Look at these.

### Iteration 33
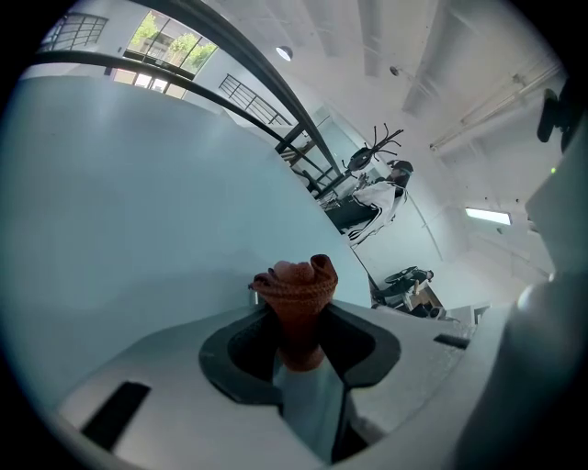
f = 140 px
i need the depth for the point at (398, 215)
Around 3163 millimetres

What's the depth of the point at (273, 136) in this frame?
Around 774 millimetres


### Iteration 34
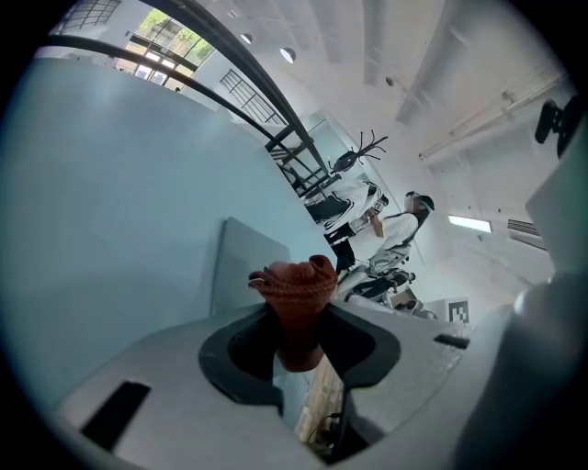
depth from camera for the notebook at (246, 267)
Around 186 millimetres

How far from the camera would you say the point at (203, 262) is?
Around 142 millimetres

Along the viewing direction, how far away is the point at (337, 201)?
Around 871 millimetres

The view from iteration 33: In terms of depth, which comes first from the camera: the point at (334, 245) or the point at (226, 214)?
The point at (226, 214)

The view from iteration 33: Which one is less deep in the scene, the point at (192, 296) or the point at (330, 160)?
The point at (192, 296)

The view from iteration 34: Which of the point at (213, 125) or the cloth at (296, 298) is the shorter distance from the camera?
The cloth at (296, 298)

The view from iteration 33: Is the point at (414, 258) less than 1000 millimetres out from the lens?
No

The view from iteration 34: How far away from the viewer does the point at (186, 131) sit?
Around 218 millimetres

